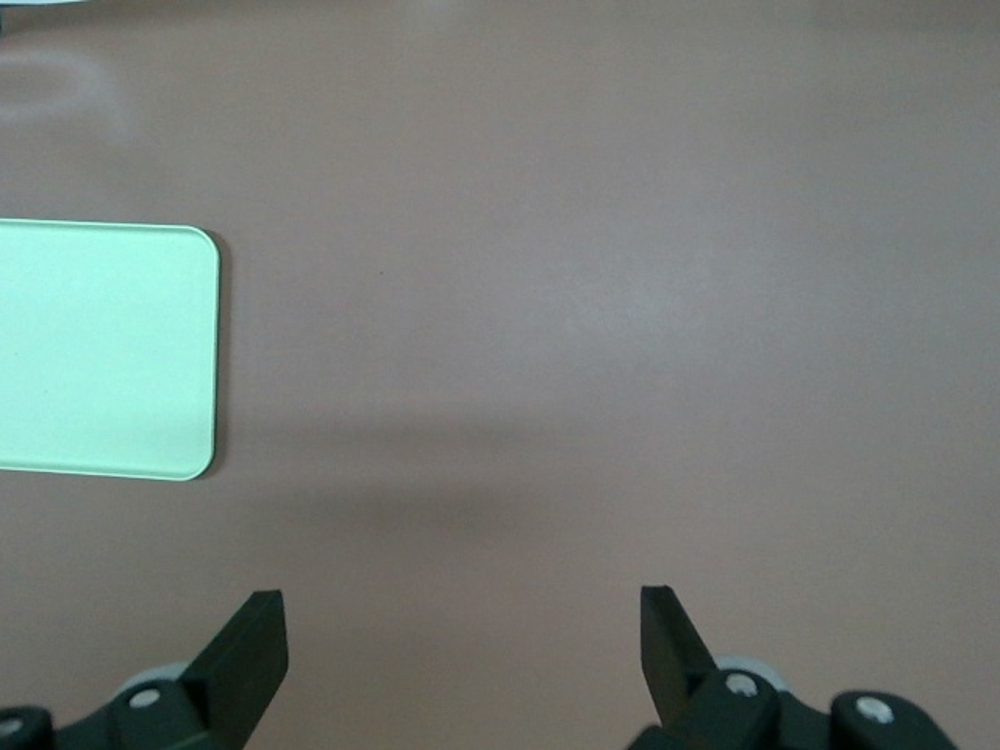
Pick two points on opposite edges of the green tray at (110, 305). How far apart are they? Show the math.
Actual span: about 26.3 cm
Opposite edges: (102, 474), (110, 225)
Span in the image = sqrt((110 - 102)^2 + (474 - 225)^2) = 249 px
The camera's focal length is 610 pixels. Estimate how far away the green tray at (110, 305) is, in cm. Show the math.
Distance from the camera = focal length * actual span / span in the image = 610 * 26.3 / 249 = 64.4 cm
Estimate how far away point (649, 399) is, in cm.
60.7
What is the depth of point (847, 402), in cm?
59.5
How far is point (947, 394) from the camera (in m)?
0.589
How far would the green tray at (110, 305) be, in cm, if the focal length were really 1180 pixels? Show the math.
Distance from the camera = focal length * actual span / span in the image = 1180 * 26.3 / 249 = 124.6 cm
